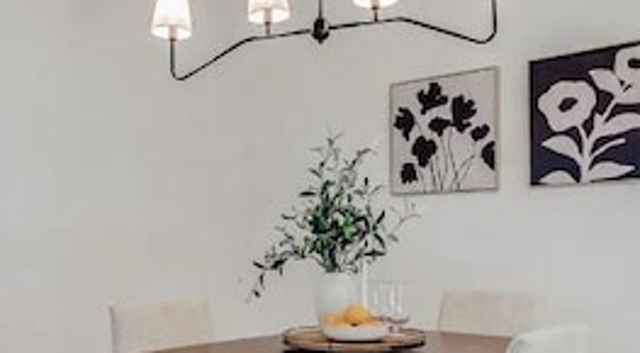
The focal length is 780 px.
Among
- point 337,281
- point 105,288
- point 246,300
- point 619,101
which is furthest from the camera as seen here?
point 246,300

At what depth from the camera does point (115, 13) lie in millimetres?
3757

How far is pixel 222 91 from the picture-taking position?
4.31 meters

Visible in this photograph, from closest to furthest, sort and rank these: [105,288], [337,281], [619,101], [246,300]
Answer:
[337,281], [619,101], [105,288], [246,300]

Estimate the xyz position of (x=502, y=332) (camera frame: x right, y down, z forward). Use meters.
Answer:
(0.64, 0.55, 2.85)

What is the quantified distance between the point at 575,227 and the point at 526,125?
0.47 meters

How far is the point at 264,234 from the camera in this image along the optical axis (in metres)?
4.32

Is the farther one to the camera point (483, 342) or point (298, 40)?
point (298, 40)

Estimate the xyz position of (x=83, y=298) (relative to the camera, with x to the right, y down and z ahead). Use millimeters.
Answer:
(-1101, 563, 3564)

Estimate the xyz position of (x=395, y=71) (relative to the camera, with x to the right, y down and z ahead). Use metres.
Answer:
(0.36, -0.52, 3.82)

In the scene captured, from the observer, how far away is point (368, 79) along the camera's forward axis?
392 cm

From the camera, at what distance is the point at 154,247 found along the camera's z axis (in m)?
3.92

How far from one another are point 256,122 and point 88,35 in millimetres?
1130

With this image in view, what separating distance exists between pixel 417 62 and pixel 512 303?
1352 millimetres

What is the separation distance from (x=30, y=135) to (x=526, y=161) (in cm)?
217

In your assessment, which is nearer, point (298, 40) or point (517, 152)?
point (517, 152)

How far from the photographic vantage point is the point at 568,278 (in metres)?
3.28

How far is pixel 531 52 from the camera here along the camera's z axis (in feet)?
11.0

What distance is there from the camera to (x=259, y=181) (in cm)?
437

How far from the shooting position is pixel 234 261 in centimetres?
434

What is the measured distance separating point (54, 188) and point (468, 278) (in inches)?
75.4

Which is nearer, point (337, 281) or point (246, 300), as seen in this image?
point (337, 281)

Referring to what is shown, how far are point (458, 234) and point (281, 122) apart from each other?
122 cm
